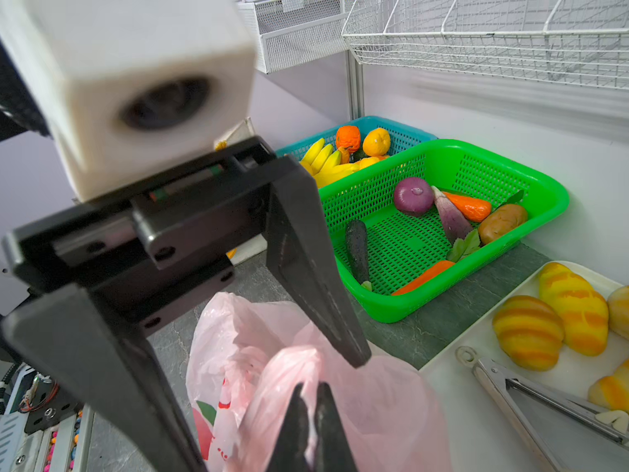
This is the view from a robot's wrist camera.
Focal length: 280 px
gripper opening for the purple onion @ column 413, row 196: 0.071 metres
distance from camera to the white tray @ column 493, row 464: 0.272 metres
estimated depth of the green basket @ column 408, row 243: 0.512 metres
